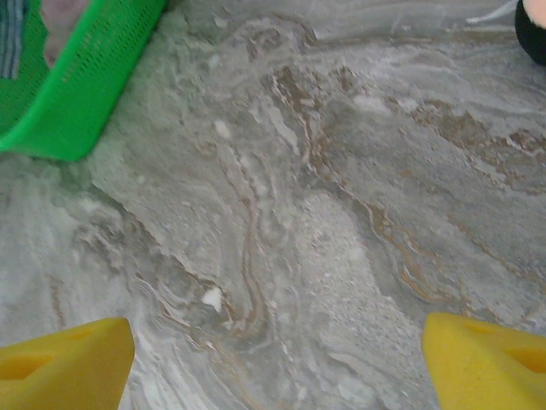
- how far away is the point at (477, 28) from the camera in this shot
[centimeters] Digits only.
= 28
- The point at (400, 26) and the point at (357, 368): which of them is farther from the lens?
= point at (400, 26)
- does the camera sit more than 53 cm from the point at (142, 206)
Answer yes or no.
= No
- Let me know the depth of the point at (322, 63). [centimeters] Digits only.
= 34
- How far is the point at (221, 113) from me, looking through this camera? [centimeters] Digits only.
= 37
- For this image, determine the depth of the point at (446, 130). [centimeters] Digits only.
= 26
